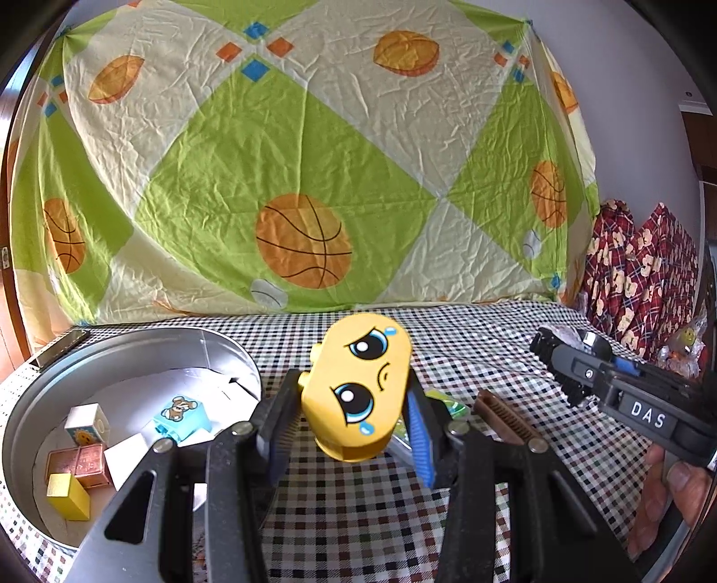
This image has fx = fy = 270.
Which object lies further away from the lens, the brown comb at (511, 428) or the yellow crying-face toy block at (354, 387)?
That would be the brown comb.
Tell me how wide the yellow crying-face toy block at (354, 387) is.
About 3.8 cm across.
